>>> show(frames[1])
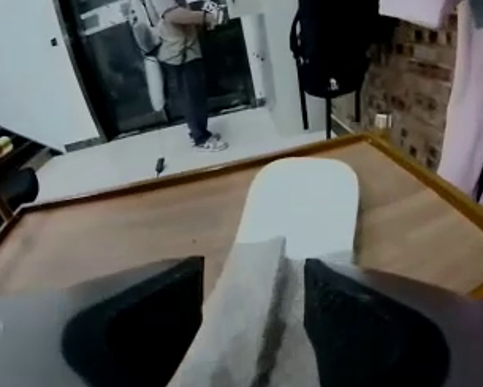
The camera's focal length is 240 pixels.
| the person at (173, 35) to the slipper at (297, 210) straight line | 166 cm. |
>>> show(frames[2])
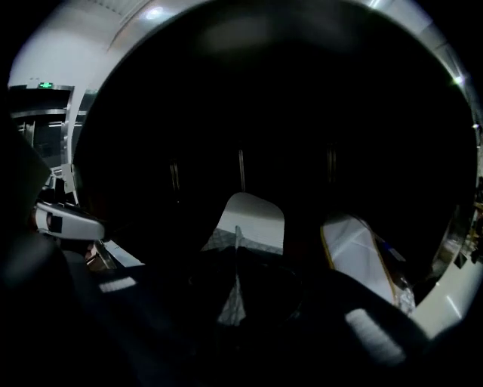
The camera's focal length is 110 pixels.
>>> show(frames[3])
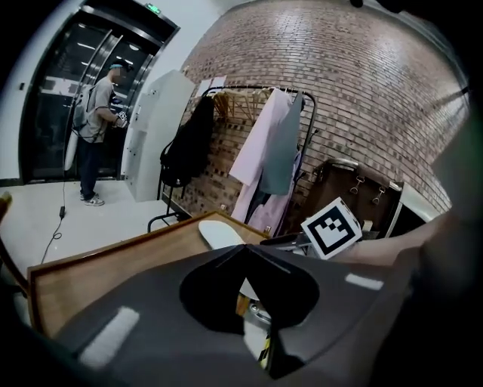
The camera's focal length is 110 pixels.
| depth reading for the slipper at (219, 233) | 35 cm. |
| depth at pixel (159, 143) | 126 cm. |
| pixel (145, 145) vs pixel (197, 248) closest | Pixel (197, 248). |
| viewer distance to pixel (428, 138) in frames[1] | 78 cm. |
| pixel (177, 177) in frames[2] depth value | 54 cm. |
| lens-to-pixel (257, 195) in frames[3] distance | 65 cm. |
